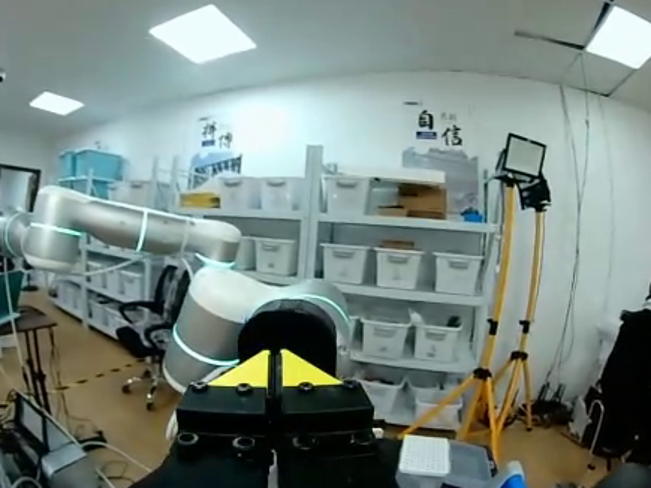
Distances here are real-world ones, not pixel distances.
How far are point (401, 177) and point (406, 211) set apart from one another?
212mm

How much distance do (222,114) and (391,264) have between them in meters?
2.15

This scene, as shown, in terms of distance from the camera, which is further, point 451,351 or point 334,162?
point 334,162

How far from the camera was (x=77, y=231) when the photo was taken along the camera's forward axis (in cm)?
50.7

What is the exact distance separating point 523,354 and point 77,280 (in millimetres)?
4314

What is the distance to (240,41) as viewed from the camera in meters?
1.89

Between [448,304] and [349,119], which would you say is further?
[349,119]

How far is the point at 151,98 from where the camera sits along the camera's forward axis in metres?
2.84

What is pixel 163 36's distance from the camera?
1.69 metres

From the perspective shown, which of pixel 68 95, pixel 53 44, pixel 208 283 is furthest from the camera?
pixel 68 95

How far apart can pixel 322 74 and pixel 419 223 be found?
1.63 m

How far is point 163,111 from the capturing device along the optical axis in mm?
2996

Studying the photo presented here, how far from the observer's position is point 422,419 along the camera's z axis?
1647 millimetres

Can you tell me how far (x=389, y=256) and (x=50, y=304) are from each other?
14.473ft

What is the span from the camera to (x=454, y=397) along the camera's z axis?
160.3cm

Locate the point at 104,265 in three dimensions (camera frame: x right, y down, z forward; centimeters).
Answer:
(-222.8, 23.3, 263.0)

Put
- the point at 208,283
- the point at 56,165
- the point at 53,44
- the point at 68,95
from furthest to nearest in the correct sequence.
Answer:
the point at 56,165
the point at 68,95
the point at 53,44
the point at 208,283

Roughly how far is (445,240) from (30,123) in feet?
18.48

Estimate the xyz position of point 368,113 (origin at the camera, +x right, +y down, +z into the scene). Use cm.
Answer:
(37.2, -103.8, 236.5)

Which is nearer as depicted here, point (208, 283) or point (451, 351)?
point (208, 283)

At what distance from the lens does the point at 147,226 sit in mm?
604

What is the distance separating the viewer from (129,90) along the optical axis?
8.463ft

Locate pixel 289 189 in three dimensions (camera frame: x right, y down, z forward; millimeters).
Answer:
(-232, -358, 2038)
